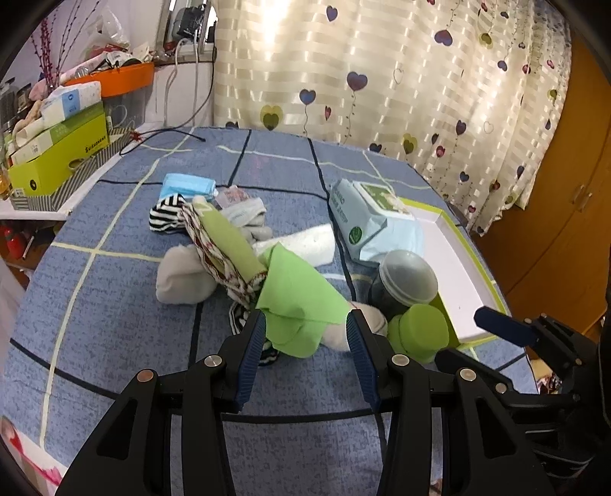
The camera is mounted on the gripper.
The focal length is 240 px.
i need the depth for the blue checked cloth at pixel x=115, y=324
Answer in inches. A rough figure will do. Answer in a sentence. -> The camera is 7 inches from the blue checked cloth at pixel x=115, y=324.
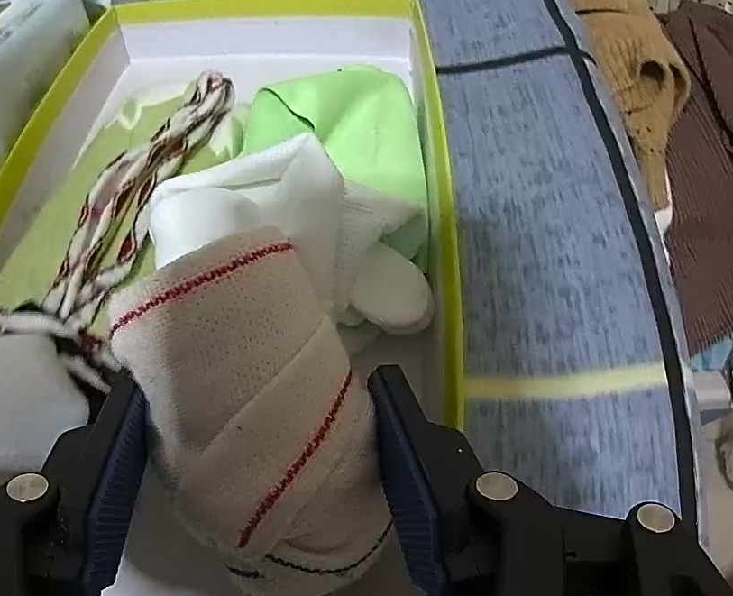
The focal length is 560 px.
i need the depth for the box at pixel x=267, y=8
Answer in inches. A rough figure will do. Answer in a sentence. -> The camera is 9 inches from the box at pixel x=267, y=8.
